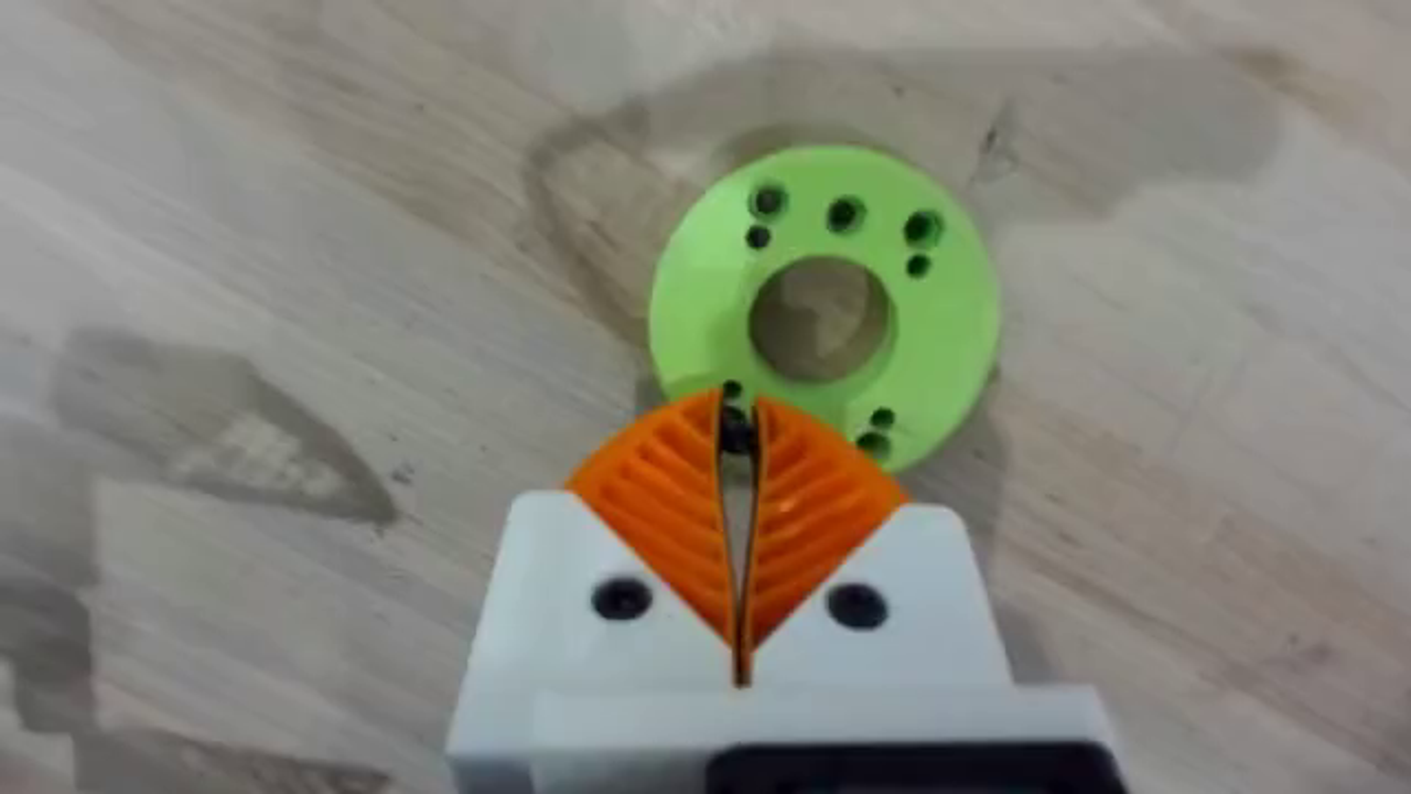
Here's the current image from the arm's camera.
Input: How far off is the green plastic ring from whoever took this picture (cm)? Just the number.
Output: 19.2
